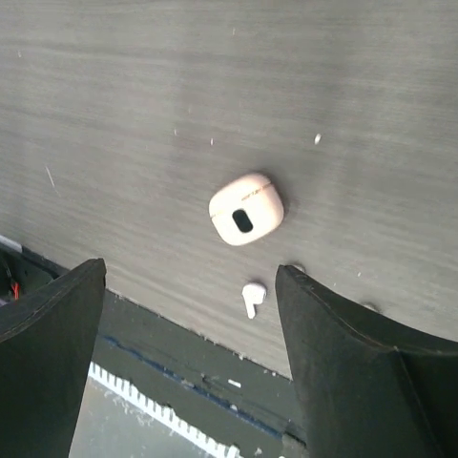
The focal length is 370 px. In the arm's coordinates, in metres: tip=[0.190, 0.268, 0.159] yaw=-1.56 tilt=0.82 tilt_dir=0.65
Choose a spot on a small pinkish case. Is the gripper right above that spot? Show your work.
Small pinkish case: pixel (247, 209)
Spot straight below the gripper: (300, 213)
Offset right in the picture ~ -0.029 m
Offset up in the picture ~ 0.004 m
Picture right, in the arm's axes = (cos(yaw), sin(yaw)) = (cos(-1.56), sin(-1.56)) = (0.011, -1.000)
Picture up, in the arm's axes = (-sin(yaw), cos(yaw)) = (1.000, 0.011)
Move = offset right * picture right + offset up * picture up = -0.029 * (0.011, -1.000) + 0.004 * (1.000, 0.011) = (0.004, 0.029) m
Goal = tip + move = (0.190, 0.268) + (0.004, 0.029) = (0.194, 0.297) m
Distance to move = sqrt(0.004**2 + 0.029**2) = 0.029 m
Lined up (within 0.02 m)? 0.029 >= 0.02, so no
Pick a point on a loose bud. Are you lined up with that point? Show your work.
Loose bud: pixel (252, 299)
Spot straight below the gripper: (300, 213)
Offset right in the picture ~ -0.029 m
Offset up in the picture ~ -0.069 m
Picture right, in the arm's axes = (cos(yaw), sin(yaw)) = (cos(-1.56), sin(-1.56)) = (0.011, -1.000)
Picture up, in the arm's axes = (-sin(yaw), cos(yaw)) = (1.000, 0.011)
Move = offset right * picture right + offset up * picture up = -0.029 * (0.011, -1.000) + (-0.069) * (1.000, 0.011) = (-0.069, 0.028) m
Goal = tip + move = (0.190, 0.268) + (-0.069, 0.028) = (0.121, 0.296) m
Distance to move = sqrt((-0.069)**2 + 0.028**2) = 0.074 m
Lined up (within 0.02 m)? 0.074 >= 0.02, so no
